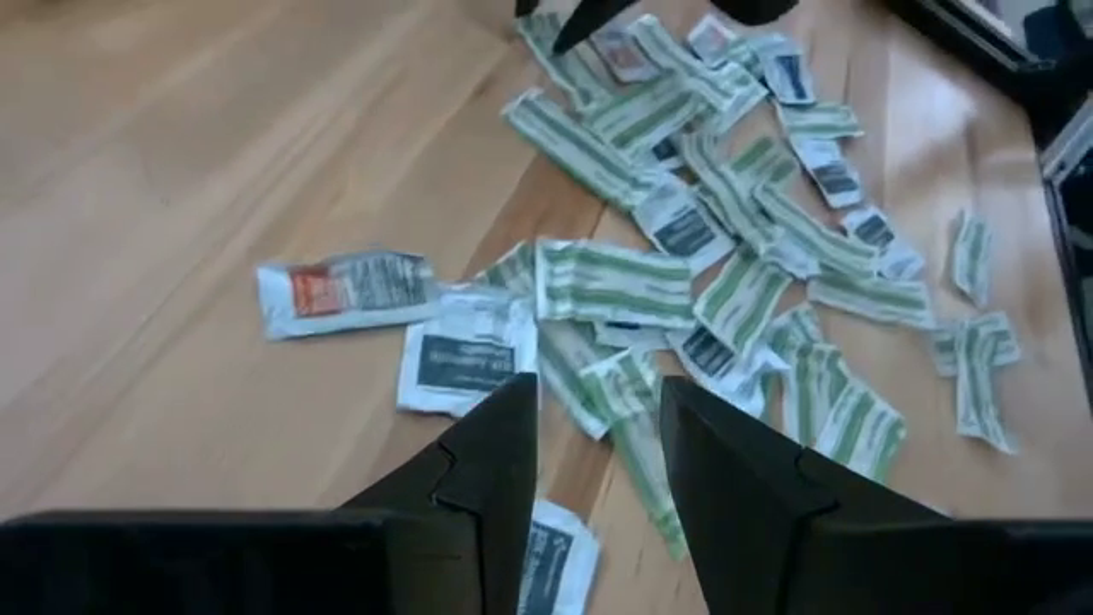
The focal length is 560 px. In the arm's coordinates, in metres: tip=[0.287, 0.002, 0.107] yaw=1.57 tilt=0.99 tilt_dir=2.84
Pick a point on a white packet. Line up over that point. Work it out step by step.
White packet: pixel (366, 289)
Going straight down, the gripper lands at: (460, 519)
Gap right in the picture ~ -0.046 m
Gap up in the picture ~ 0.080 m
Picture right, in the arm's axes = (cos(yaw), sin(yaw)) = (cos(1.57), sin(1.57)) = (0.001, 1.000)
Picture up, in the arm's axes = (-sin(yaw), cos(yaw)) = (-1.000, 0.001)
Move = gap right * picture right + gap up * picture up = -0.046 * (0.001, 1.000) + 0.080 * (-1.000, 0.001) = (-0.080, -0.046) m
Goal = tip + move = (0.287, 0.002) + (-0.080, -0.046) = (0.207, -0.044) m
Length of the move = sqrt((-0.080)**2 + (-0.046)**2) = 0.092 m
Lined up before moving (within 0.02 m)? 0.092 >= 0.02, so no
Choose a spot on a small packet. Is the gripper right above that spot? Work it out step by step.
Small packet: pixel (866, 224)
Going straight down, the gripper lands at: (460, 519)
Gap right in the picture ~ 0.251 m
Gap up in the picture ~ 0.203 m
Picture right, in the arm's axes = (cos(yaw), sin(yaw)) = (cos(1.57), sin(1.57)) = (0.001, 1.000)
Picture up, in the arm's axes = (-sin(yaw), cos(yaw)) = (-1.000, 0.001)
Move = gap right * picture right + gap up * picture up = 0.251 * (0.001, 1.000) + 0.203 * (-1.000, 0.001) = (-0.203, 0.251) m
Goal = tip + move = (0.287, 0.002) + (-0.203, 0.251) = (0.084, 0.253) m
Length of the move = sqrt((-0.203)**2 + 0.251**2) = 0.323 m
Lined up (within 0.02 m)? 0.323 >= 0.02, so no
